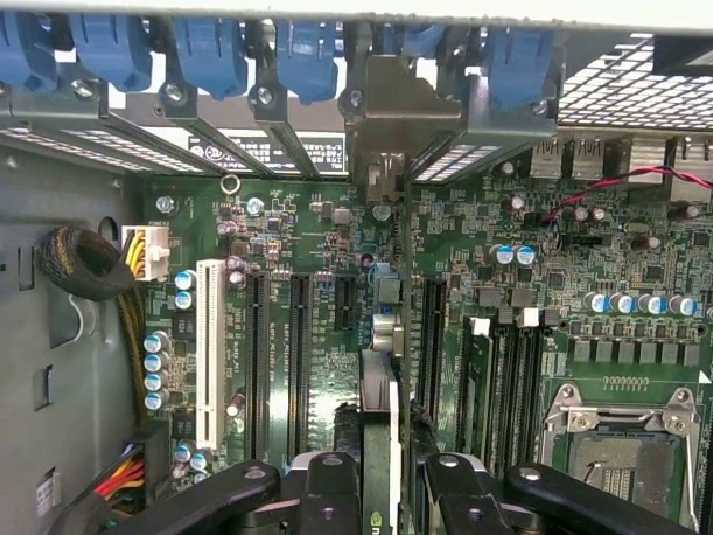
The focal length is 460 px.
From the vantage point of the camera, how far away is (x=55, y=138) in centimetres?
12.3

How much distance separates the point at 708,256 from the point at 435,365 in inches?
5.43

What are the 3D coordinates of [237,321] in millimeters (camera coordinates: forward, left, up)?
(215, 56, -25)

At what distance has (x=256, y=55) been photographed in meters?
0.097

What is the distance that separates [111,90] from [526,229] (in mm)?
174

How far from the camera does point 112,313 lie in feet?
0.661

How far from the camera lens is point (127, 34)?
0.088 metres

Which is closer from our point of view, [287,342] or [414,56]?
[414,56]

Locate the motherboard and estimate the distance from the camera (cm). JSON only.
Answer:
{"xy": [296, 226], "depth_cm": 21.2}

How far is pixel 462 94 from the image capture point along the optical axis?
10.2 centimetres

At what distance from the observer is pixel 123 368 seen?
20.9 cm

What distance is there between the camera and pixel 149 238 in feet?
0.625

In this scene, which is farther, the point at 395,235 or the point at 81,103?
the point at 395,235

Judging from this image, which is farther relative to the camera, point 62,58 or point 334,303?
point 334,303

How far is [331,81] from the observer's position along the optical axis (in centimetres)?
9.4

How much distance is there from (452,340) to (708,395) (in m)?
0.128

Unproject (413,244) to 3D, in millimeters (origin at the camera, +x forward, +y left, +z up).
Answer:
(214, -26, 10)

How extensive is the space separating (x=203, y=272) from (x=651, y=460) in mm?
230
